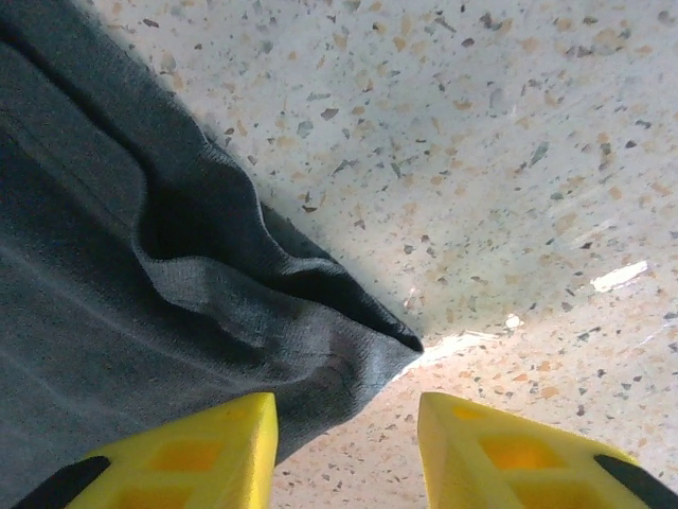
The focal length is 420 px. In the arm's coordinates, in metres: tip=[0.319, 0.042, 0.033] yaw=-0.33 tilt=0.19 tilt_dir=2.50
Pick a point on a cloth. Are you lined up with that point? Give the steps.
Cloth: pixel (154, 302)
Spot straight below the gripper: (355, 377)
Offset right in the image ≈ -0.049 m
Offset up in the image ≈ 0.019 m
Image right, in the arm's axes = (cos(yaw), sin(yaw)) = (cos(-0.33), sin(-0.33)) = (0.946, -0.324)
Image up, in the arm's axes = (-sin(yaw), cos(yaw)) = (0.324, 0.946)
Move = offset right × image right + offset up × image up = -0.049 × (0.946, -0.324) + 0.019 × (0.324, 0.946) = (-0.040, 0.034) m
Target = tip + move = (0.319, 0.042) + (-0.040, 0.034) = (0.279, 0.076) m
Distance to move = √((-0.040)² + 0.034²) = 0.052 m
Lined up (within 0.02 m)? 0.052 ≥ 0.02, so no
